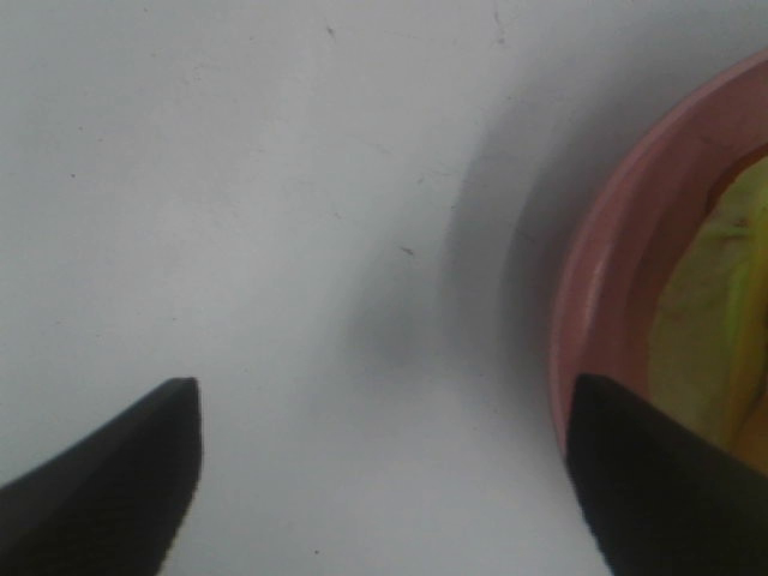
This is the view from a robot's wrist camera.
The left-right offset of the pink plate at (600, 277) with respect to the end effector is 8 cm to the right.
Measured along the approach axis, the fingertips are short of the sandwich at (720, 323) by 7 cm.
Relative to the jaws, the side-to-side position of the sandwich at (720, 323) is 11 cm to the right.
Along the camera's viewing axis, the pink plate at (600, 277) is 22 cm out.
